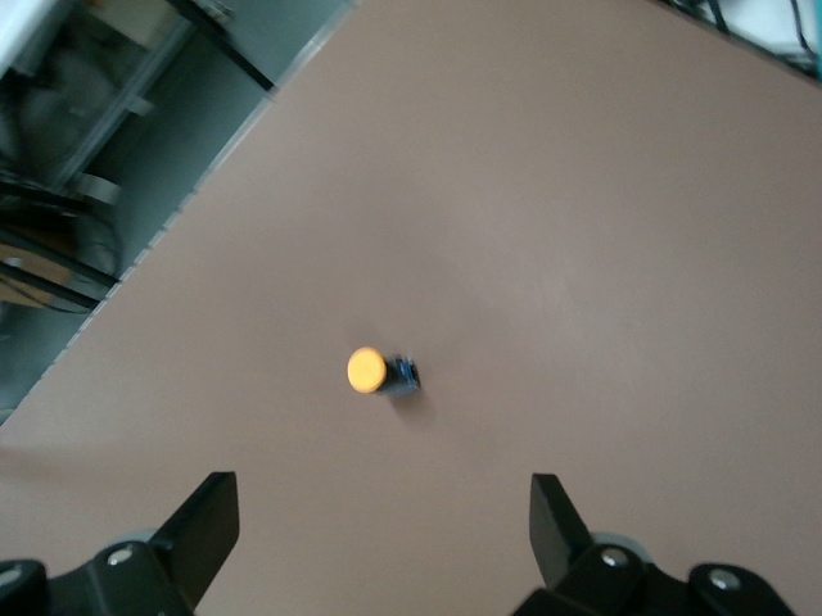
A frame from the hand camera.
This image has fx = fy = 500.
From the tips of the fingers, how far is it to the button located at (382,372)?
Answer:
0.282 m.
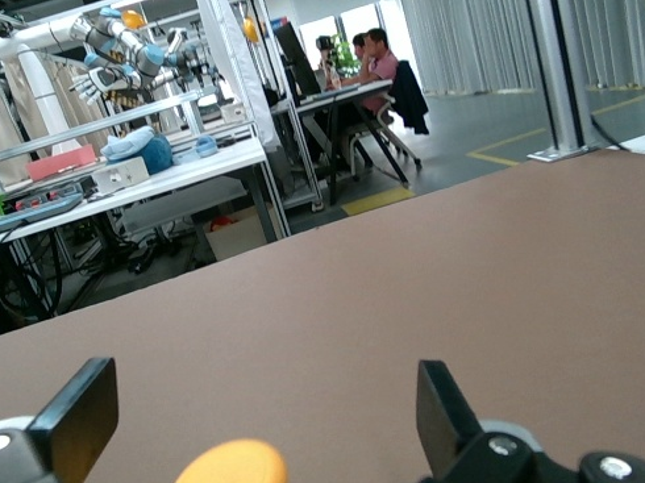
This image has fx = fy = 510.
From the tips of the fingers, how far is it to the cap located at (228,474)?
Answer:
0.027 m.
